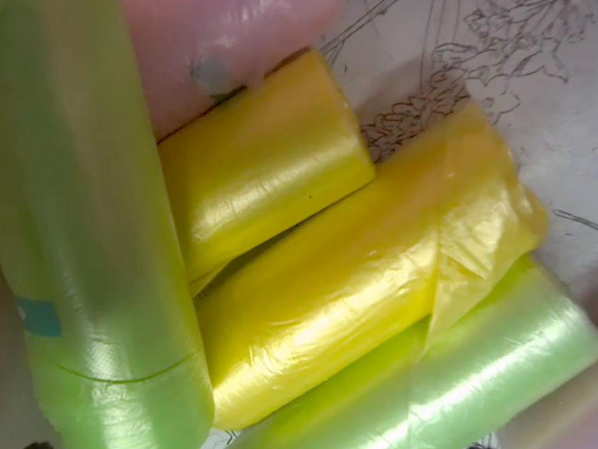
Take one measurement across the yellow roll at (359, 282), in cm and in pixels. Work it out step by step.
Real span ≈ 4.6 cm
Endpoints: (313, 218), (396, 333)
Apparent span = √((396 − 313)² + (333 − 218)²) = 142 px
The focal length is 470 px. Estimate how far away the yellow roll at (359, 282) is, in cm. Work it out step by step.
Depth = focal length × real span / apparent span = 470 × 4.6 / 142 = 15.2 cm
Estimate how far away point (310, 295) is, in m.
0.159
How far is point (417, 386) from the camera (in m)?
0.167
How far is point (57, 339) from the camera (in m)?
0.128
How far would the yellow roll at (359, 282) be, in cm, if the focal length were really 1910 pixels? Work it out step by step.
Depth = focal length × real span / apparent span = 1910 × 4.6 / 142 = 61.9 cm
